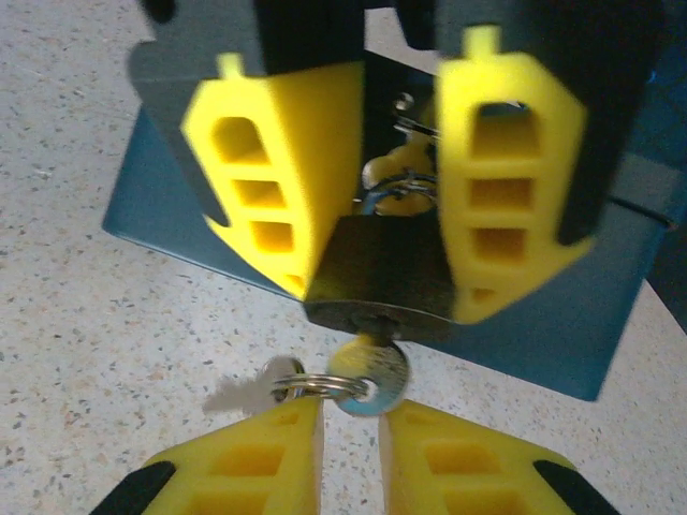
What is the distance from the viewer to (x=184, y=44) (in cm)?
6.2

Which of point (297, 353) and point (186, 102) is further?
point (297, 353)

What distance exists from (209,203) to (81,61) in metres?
0.247

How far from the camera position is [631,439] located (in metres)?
0.335

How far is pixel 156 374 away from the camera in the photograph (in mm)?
192

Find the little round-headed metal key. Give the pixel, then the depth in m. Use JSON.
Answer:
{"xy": [373, 370], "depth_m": 0.082}

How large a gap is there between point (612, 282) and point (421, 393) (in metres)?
0.151

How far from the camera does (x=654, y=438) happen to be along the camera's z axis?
13.83 inches

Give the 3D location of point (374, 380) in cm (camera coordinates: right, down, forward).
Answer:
(0.6, 2.3, 8.2)

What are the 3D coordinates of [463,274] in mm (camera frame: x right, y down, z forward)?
(23, 2, 82)

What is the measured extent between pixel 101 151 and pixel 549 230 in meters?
0.244

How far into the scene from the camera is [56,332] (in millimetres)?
181

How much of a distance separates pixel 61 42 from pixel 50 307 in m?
0.179

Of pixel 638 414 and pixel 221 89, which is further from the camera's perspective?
pixel 638 414

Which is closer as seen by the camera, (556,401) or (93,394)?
(93,394)

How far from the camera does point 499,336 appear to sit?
0.131m

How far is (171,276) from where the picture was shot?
0.219 m

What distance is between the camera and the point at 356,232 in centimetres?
8.8

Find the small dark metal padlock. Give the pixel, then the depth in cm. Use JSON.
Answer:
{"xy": [370, 258], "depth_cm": 8.5}
